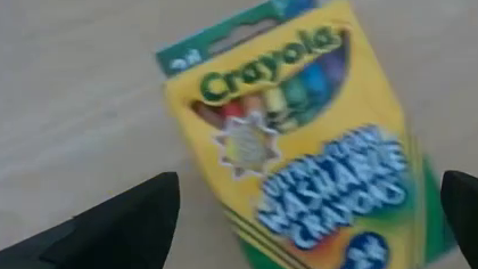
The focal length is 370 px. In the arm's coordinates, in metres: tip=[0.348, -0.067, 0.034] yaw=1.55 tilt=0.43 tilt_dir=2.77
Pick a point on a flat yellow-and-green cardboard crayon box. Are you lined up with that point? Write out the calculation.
Flat yellow-and-green cardboard crayon box: pixel (299, 139)
Spot straight below the gripper: (301, 183)
Offset right in the image ≈ 0.000 m
Offset up in the image ≈ 0.015 m
Image right, in the arm's axes = (cos(yaw), sin(yaw)) = (cos(1.55), sin(1.55)) = (0.021, 1.000)
Image up, in the arm's axes = (-sin(yaw), cos(yaw)) = (-1.000, 0.021)
Move = offset right * image right + offset up * image up = 0.000 * (0.021, 1.000) + 0.015 * (-1.000, 0.021) = (-0.015, 0.000) m
New position = tip + move = (0.348, -0.067) + (-0.015, 0.000) = (0.333, -0.067) m
Distance to move = sqrt((-0.015)^2 + 0.000^2) = 0.015 m
Lined up (within 0.02 m)? 0.015 < 0.02, so yes
